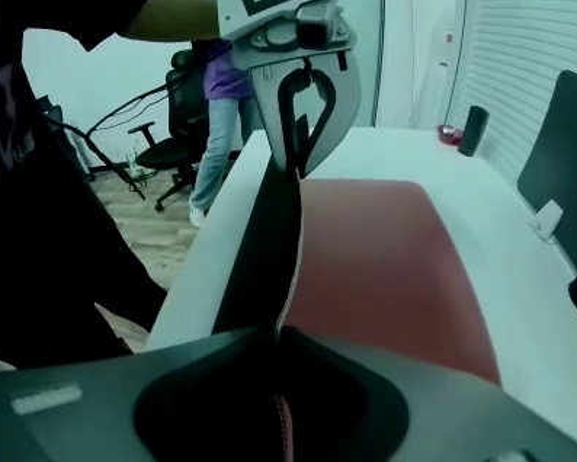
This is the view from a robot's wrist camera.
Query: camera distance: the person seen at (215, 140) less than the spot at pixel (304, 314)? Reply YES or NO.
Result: NO
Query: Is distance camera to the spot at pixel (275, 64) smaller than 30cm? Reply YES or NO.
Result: YES
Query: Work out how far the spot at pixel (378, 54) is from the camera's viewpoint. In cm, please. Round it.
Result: About 116cm
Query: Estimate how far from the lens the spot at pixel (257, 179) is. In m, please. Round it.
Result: About 0.41m
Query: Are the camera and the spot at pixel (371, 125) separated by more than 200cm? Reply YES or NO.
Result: NO
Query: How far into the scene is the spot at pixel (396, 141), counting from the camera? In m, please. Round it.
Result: About 0.50m
